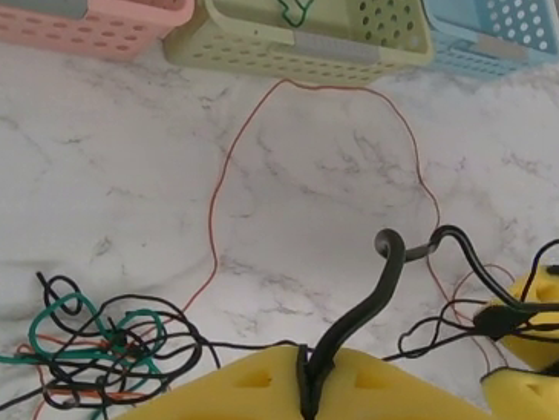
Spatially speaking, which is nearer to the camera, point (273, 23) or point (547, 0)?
point (273, 23)

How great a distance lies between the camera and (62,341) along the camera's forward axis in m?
0.356

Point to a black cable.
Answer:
(388, 269)

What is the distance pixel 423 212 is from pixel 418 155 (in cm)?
5.6

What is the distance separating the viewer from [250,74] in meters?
0.473

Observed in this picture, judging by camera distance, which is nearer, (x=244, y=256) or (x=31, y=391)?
(x=31, y=391)

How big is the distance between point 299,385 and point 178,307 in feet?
1.087

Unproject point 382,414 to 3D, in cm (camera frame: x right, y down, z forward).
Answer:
(1.2, 2.5, 7.2)

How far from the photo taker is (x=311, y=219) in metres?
0.478

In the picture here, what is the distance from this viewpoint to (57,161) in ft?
1.248

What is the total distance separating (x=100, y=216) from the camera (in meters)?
0.387

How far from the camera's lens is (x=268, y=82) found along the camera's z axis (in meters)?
0.489

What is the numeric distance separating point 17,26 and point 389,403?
1.163 feet

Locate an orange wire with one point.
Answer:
(313,88)

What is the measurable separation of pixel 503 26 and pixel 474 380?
0.387 meters

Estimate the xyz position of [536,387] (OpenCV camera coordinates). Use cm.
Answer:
(9.6, 6.6, 21.9)

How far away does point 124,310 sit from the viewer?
1.247 ft

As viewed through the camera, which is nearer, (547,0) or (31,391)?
(31,391)

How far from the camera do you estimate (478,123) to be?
0.634 meters
